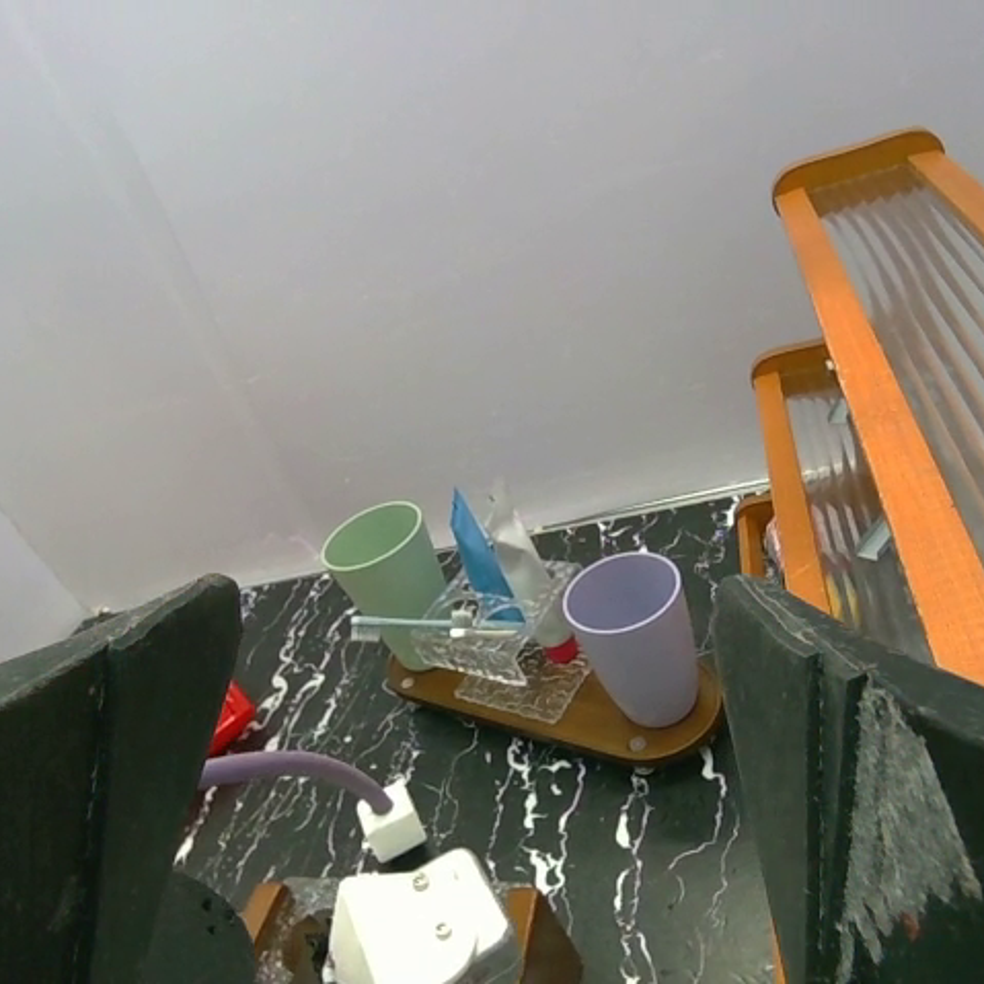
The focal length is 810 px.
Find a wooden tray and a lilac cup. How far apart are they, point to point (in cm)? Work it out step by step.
Wooden tray: at (592, 726), depth ≈ 57.8 cm
Lilac cup: at (625, 604), depth ≈ 55.7 cm
Difference in the image plane ≈ 9.2 cm
Depth difference = 57.8 - 55.7 = 2.1 cm
Distance = √(difference in the image plane² + depth difference²) = √(9.2² + 2.1²) = 9.4 cm
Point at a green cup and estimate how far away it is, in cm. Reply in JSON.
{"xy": [397, 572], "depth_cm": 62.5}
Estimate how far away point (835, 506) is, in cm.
47.9
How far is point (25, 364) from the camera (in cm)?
89.1
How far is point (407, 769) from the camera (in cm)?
64.1
